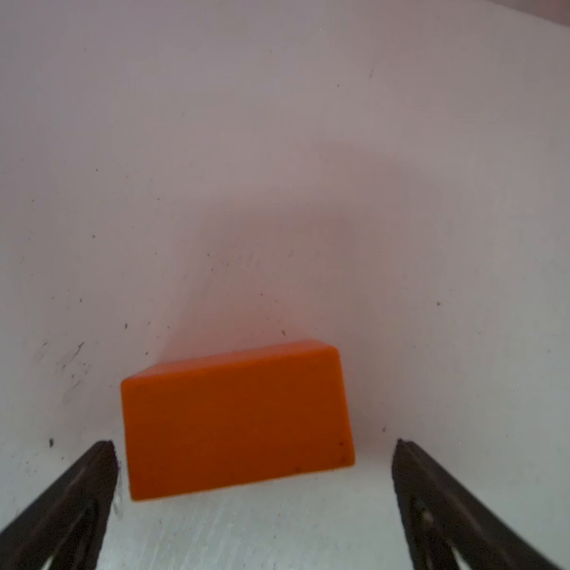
[request] Say how far the tool tip is from the orange block located at <235, 418>.
A: 3 cm B: 2 cm
[reply] B
